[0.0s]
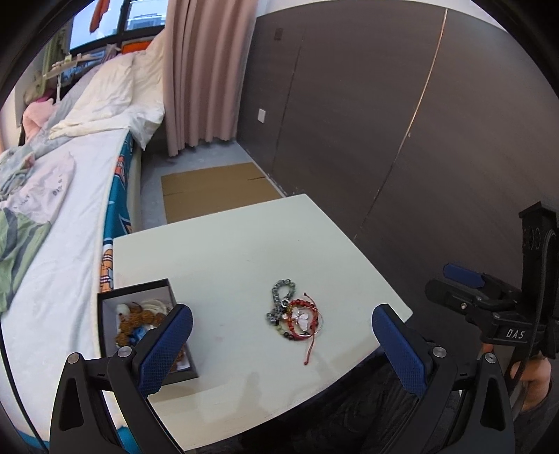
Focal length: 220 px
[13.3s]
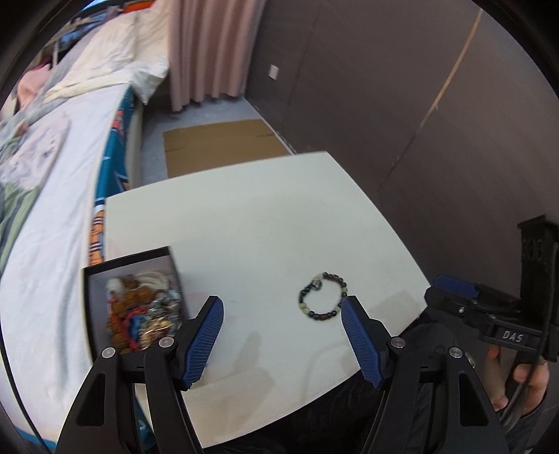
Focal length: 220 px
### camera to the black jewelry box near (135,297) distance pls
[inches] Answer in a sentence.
The photo places the black jewelry box near (135,297) at a depth of 7.0 inches.

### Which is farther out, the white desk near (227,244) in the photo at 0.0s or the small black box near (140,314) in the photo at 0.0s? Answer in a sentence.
Of the white desk near (227,244) in the photo at 0.0s and the small black box near (140,314) in the photo at 0.0s, the camera is farther from the white desk.

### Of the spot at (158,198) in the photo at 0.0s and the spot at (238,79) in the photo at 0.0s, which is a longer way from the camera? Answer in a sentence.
Checking the spot at (158,198) in the photo at 0.0s against the spot at (238,79) in the photo at 0.0s, the farther from the camera turns out to be the spot at (238,79) in the photo at 0.0s.

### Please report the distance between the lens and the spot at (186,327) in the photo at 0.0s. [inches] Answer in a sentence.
The camera is separated from the spot at (186,327) in the photo at 0.0s by 3.8 inches.

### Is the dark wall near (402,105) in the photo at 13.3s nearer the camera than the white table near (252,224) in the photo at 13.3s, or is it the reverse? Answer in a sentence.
Depth-wise, of the dark wall near (402,105) in the photo at 13.3s and the white table near (252,224) in the photo at 13.3s, the nearer is the white table.

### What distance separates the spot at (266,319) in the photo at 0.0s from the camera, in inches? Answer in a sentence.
The spot at (266,319) in the photo at 0.0s sits 11.3 inches from the camera.

